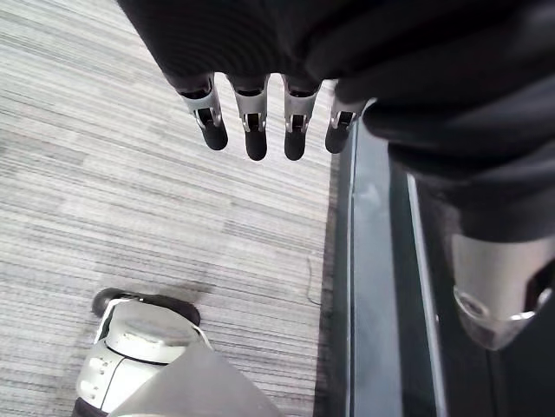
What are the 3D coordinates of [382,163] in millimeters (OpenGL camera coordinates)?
(233, 125, -631)

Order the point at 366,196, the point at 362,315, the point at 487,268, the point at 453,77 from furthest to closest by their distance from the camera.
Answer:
the point at 366,196, the point at 362,315, the point at 487,268, the point at 453,77

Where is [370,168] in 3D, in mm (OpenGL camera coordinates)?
(200, 112, -618)

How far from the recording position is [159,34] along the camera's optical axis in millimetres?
69

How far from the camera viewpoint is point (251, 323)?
52.8cm

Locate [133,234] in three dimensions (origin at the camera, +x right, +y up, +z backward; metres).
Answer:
(-0.298, -0.035, -0.517)

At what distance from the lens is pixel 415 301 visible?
512mm

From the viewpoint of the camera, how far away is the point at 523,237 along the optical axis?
66mm

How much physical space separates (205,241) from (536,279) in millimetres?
540

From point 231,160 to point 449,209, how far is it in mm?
619

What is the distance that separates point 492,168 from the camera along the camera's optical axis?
59mm

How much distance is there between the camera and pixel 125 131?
585mm

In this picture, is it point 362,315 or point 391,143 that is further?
point 362,315

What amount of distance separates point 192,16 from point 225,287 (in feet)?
1.712

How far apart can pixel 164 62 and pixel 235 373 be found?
21.0 centimetres

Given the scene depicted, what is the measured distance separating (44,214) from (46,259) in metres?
0.085

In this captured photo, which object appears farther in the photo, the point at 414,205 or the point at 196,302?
the point at 414,205

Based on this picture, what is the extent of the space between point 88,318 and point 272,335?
1.072 ft

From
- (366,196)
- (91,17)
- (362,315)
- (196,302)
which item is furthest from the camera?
(91,17)

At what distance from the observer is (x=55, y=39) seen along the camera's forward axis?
0.606 m

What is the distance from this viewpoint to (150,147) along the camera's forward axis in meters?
0.591

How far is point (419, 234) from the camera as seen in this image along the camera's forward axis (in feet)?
1.879
